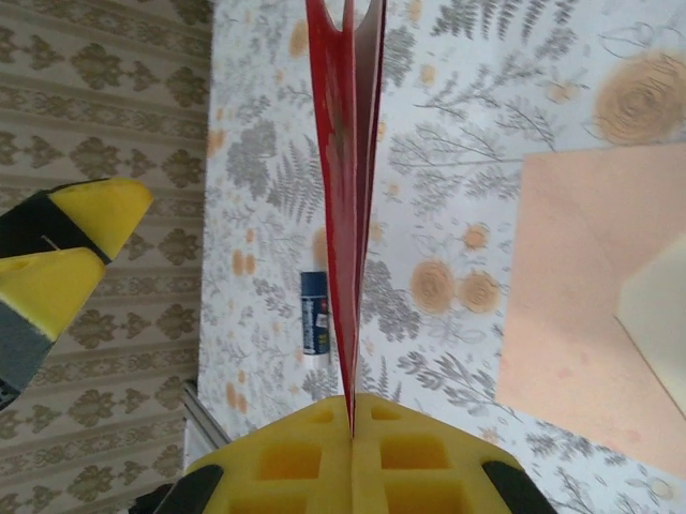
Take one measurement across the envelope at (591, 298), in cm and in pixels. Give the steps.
Physical size ~ 16.0 cm
Endpoints: (591, 151), (591, 439)
Size in pixels = 439 - 151 = 288 px
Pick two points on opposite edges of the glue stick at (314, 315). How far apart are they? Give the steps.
Physical size ~ 9.8 cm
Endpoints: (314, 271), (316, 368)
Size in pixels = sqrt((316 - 314)**2 + (368 - 271)**2) = 97 px
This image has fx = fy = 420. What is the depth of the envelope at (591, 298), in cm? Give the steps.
Depth = focal length * physical size / size in pixels = 420 * 16.0 / 288 = 23.3 cm
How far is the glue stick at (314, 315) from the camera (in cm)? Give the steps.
Depth = focal length * physical size / size in pixels = 420 * 9.8 / 97 = 42.4 cm
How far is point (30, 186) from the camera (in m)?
0.620
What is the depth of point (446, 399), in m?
0.311
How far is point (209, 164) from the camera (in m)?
0.691
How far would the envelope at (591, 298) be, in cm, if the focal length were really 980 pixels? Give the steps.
Depth = focal length * physical size / size in pixels = 980 * 16.0 / 288 = 54.4 cm
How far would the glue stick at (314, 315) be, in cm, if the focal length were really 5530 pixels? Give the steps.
Depth = focal length * physical size / size in pixels = 5530 * 9.8 / 97 = 558.7 cm
